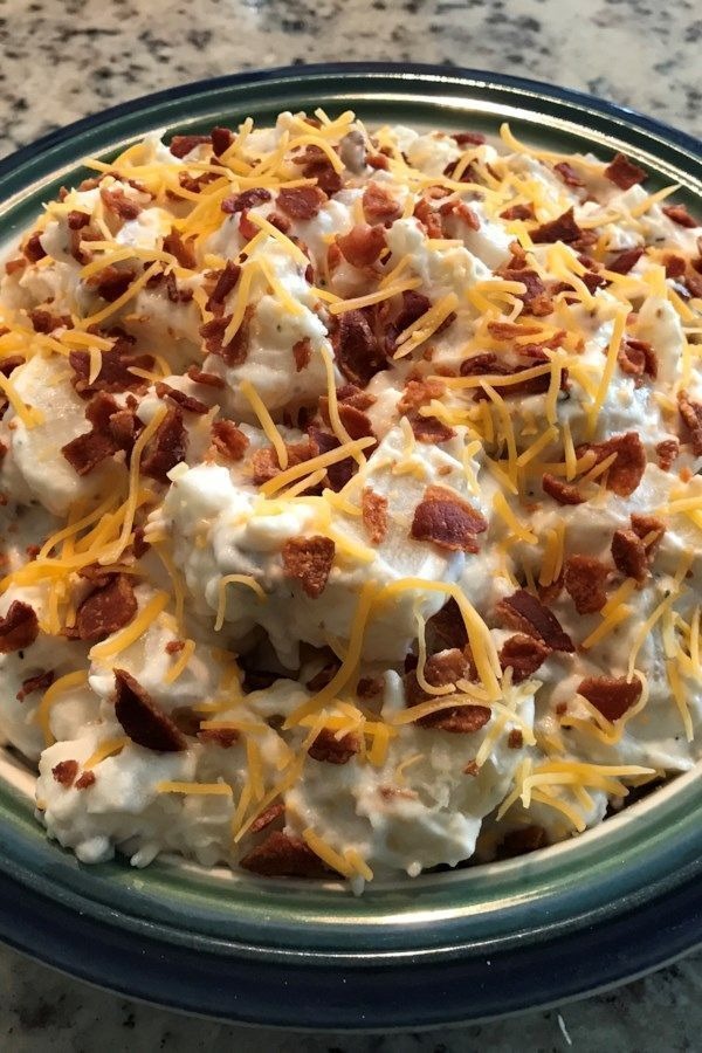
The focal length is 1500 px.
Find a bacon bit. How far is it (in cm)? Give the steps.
Position in the image: (284, 859)
Edges: (245, 855), (328, 868)
Size in pixels = √((328 − 245)² + (868 − 855)²) = 84 px
Real size ≈ 2.3 cm
Distance from the camera = focal length × real size ÷ size in pixels = 1500 × 2.3 ÷ 84 = 41.1 cm
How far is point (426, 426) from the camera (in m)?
0.451
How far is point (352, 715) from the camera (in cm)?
41.7
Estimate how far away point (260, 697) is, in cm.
42.8
